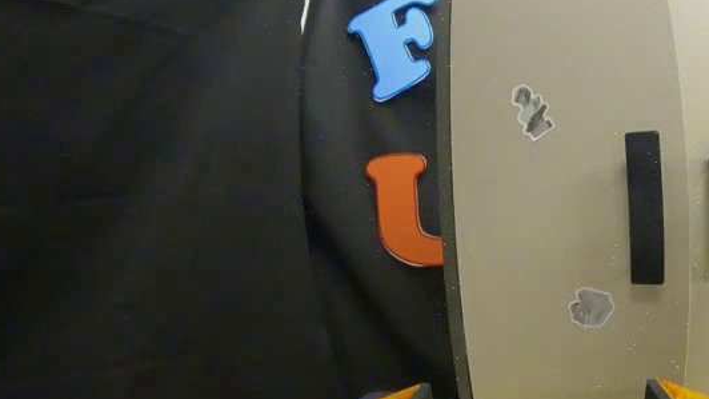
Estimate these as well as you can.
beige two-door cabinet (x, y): (x=621, y=183)
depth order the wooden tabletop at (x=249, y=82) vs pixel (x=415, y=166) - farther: not in this picture
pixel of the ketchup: not in frame
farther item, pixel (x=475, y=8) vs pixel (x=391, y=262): pixel (x=391, y=262)
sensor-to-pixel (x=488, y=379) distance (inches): 16.6
